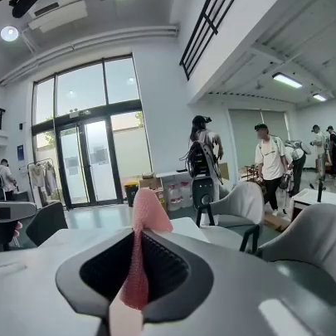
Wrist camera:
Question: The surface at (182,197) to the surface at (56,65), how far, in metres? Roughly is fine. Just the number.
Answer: 4.93

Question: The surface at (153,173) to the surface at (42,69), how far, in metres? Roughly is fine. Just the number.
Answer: 4.54

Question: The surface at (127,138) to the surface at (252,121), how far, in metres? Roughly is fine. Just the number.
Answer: 3.66

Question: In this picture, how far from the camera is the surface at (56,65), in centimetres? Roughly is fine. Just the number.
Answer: 210

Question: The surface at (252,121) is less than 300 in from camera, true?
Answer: Yes

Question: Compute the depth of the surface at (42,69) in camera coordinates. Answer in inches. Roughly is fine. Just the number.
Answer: 77

